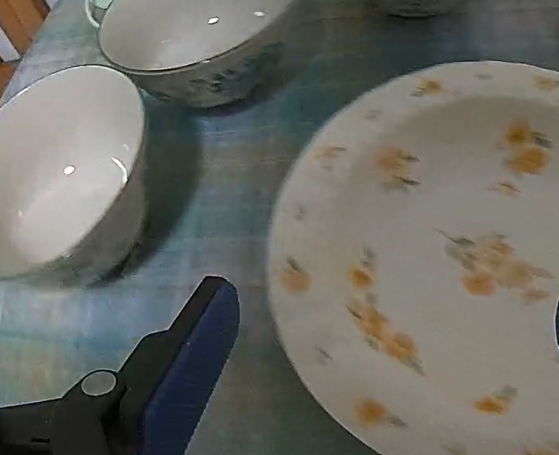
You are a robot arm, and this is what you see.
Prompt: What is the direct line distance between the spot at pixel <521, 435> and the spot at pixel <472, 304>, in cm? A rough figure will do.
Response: Roughly 7 cm in a straight line.

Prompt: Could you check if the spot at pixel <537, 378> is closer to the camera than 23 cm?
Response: Yep.

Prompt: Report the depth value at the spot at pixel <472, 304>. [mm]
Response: About 210 mm from the camera.

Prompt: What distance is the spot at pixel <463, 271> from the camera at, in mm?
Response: Maybe 218 mm.

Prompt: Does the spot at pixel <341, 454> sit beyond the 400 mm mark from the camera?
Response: Nope.

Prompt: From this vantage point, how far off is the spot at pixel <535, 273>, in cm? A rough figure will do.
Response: Somewhere near 21 cm.

